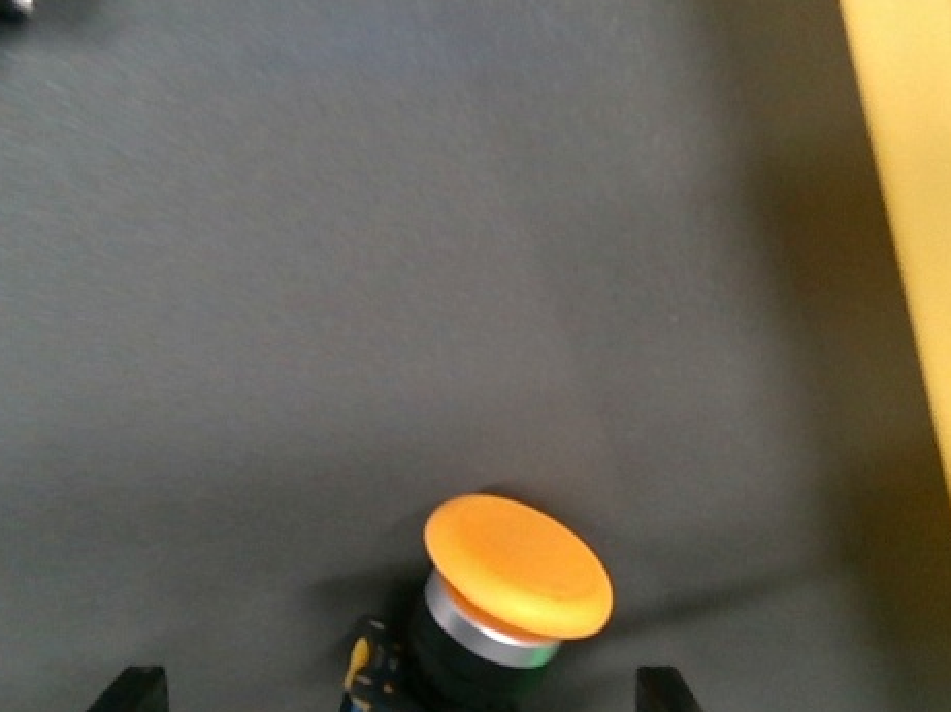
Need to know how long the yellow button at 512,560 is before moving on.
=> It measures roughly 0.040 m.
